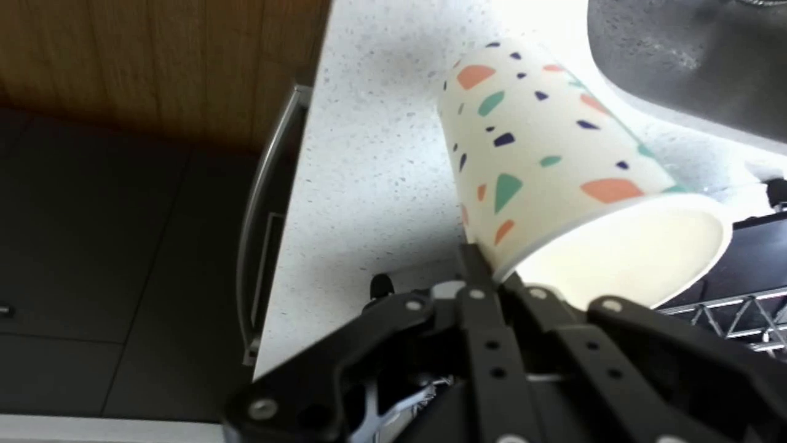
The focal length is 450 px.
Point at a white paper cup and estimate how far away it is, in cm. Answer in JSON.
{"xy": [583, 220], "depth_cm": 12.2}
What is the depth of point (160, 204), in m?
1.157
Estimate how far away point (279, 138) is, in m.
0.371
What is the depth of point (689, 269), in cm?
16.7
